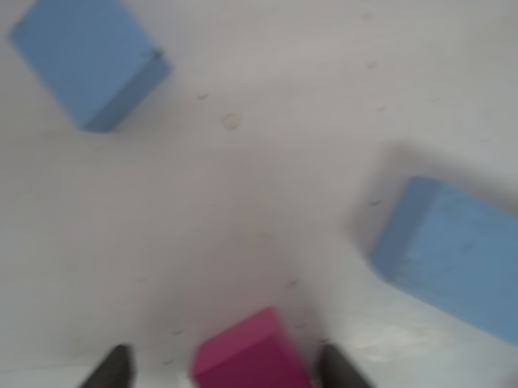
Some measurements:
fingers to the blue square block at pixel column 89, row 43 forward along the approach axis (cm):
2
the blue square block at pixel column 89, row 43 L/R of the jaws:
left
